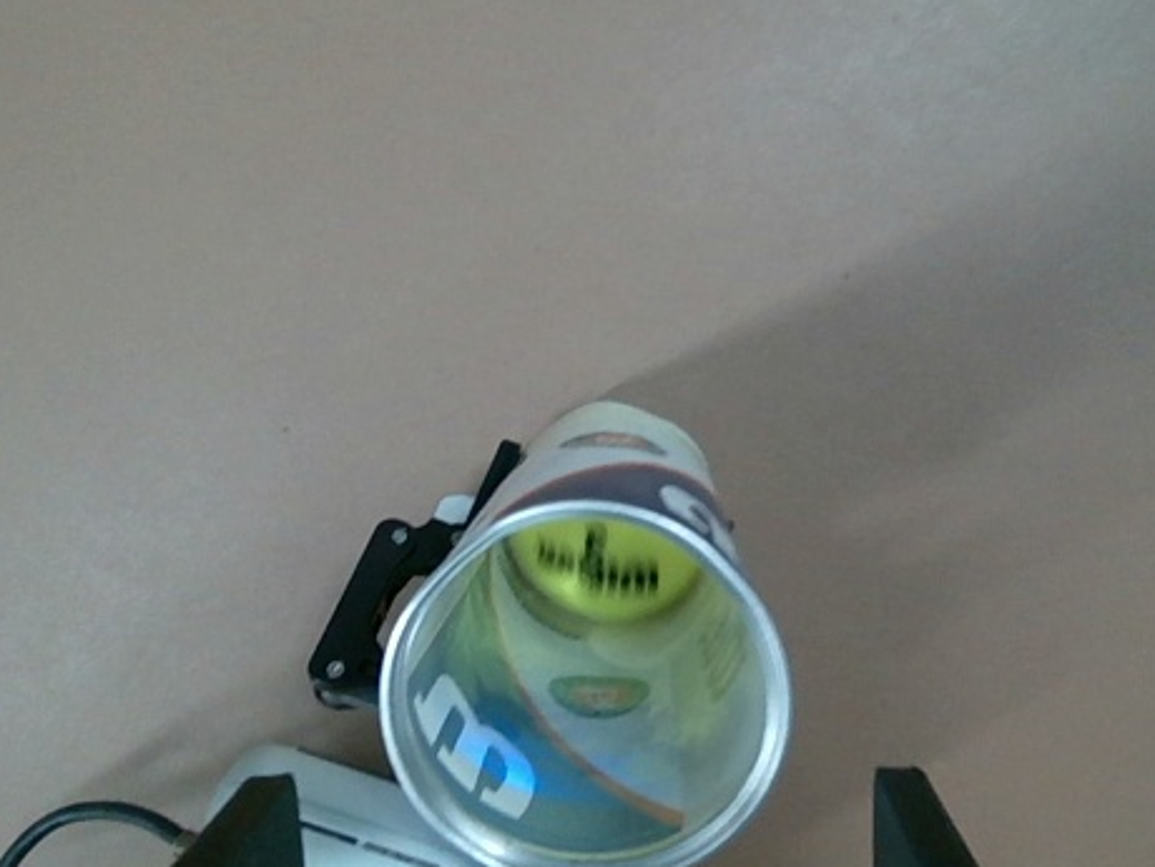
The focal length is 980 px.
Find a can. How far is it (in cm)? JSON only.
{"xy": [588, 699], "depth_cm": 24.5}
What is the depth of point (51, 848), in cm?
39.6
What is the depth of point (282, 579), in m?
0.382
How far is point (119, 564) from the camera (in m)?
0.380
